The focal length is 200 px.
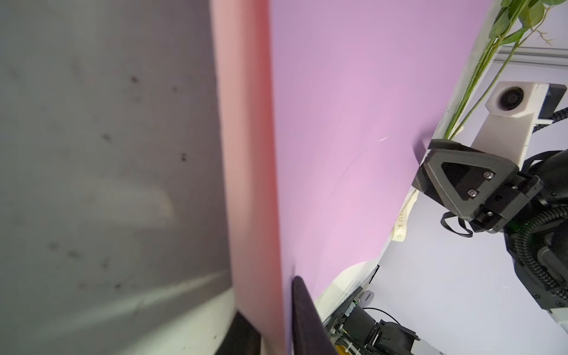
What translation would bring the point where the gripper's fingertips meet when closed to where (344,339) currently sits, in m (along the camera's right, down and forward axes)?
(0.141, 0.283, 0.342)

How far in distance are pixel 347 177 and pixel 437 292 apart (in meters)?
0.768

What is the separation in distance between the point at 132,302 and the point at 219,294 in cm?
3.8

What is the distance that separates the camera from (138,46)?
37 mm

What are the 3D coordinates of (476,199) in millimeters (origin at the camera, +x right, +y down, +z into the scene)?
(201, 23, 205)

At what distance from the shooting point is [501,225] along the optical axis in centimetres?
20.5

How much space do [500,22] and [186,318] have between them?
52.5 cm

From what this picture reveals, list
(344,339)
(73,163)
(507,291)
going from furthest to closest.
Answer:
1. (507,291)
2. (344,339)
3. (73,163)

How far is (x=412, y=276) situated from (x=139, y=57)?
2.780 feet

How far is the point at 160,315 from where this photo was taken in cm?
7.3

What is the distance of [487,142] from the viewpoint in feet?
0.758

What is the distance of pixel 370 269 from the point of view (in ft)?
1.815

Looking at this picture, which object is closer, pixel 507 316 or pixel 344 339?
pixel 344 339

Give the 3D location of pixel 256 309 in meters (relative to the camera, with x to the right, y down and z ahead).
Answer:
(-0.009, 0.046, 0.072)

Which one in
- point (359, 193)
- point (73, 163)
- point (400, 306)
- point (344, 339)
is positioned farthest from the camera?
point (400, 306)

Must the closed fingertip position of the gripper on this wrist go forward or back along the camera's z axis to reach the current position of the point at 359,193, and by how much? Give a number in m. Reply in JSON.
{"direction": "forward", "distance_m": 0.062}

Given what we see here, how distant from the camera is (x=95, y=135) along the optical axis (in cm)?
3.9

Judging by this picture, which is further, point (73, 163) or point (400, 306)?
point (400, 306)

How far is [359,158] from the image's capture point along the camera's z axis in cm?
11.1

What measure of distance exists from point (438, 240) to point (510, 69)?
0.504 m

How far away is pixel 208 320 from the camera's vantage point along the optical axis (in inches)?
3.77

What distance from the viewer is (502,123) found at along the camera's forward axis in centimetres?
21.7

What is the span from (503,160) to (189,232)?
0.277 meters

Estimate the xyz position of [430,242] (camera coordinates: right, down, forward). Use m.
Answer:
(0.482, 0.200, 0.639)

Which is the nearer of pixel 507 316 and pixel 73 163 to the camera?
pixel 73 163

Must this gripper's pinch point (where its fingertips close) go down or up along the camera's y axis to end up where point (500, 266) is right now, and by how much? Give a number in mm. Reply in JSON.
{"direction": "down", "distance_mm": 187}

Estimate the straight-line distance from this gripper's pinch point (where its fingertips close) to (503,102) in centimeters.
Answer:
29.3
